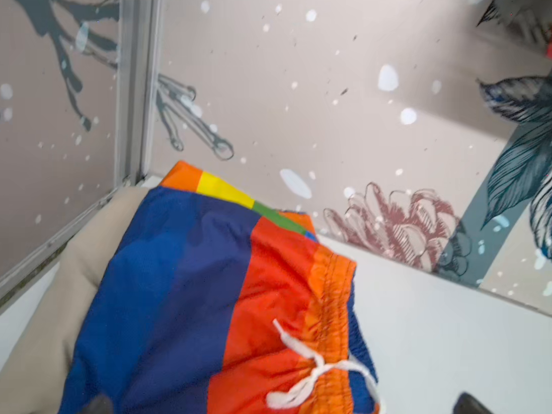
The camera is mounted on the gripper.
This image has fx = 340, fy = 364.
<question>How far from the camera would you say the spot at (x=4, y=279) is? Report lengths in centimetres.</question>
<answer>38.8</answer>
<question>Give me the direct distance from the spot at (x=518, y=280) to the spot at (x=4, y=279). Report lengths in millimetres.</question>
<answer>766</answer>
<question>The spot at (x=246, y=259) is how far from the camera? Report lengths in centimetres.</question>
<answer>35.0</answer>
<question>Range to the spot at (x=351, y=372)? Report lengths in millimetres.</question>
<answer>273</answer>
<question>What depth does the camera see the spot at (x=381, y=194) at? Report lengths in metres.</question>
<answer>0.562</answer>
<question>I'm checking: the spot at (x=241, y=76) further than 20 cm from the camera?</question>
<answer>yep</answer>
